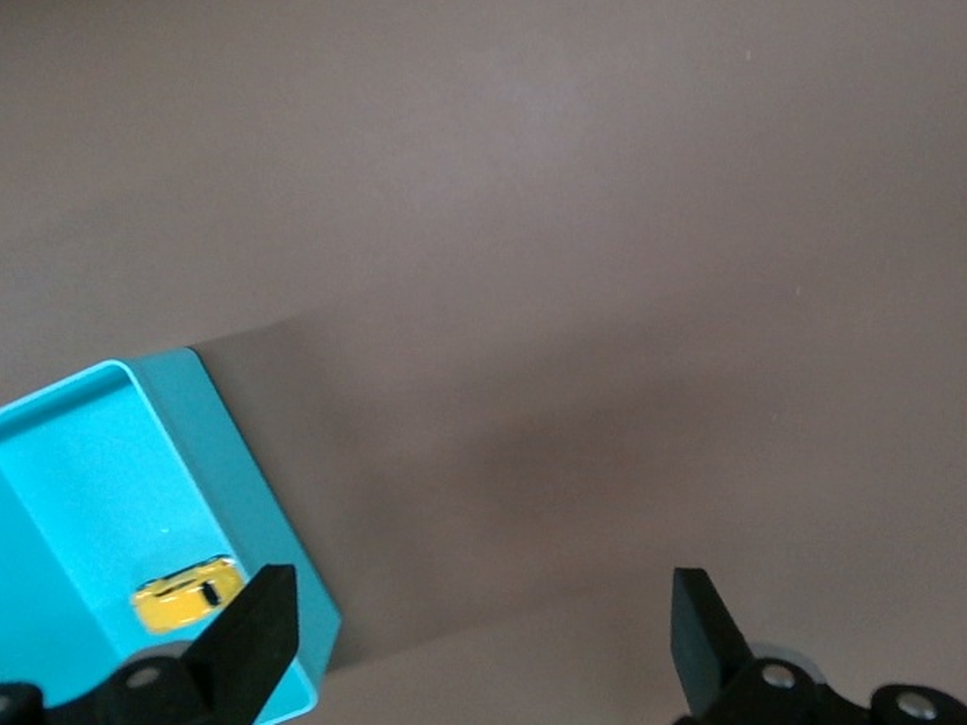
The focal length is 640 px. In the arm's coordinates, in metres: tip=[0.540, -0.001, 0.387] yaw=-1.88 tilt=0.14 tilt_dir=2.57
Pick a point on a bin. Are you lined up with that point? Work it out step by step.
Bin: pixel (245, 481)
Where the gripper would land: (531, 310)
Error right in the image ≈ -0.248 m
Error up in the image ≈ -0.137 m
Image right, in the arm's axes = (cos(yaw), sin(yaw)) = (cos(-1.88), sin(-1.88)) = (-0.304, -0.953)
Image up, in the arm's axes = (-sin(yaw), cos(yaw)) = (0.953, -0.304)
Move = error right × image right + error up × image up = -0.248 × (-0.304, -0.953) + (-0.137) × (0.953, -0.304) = (-0.055, 0.278) m
New position = tip + move = (0.540, -0.001) + (-0.055, 0.278) = (0.485, 0.277) m
Distance to move = √((-0.055)² + 0.278²) = 0.283 m
Lined up (within 0.02 m)? 0.283 ≥ 0.02, so no
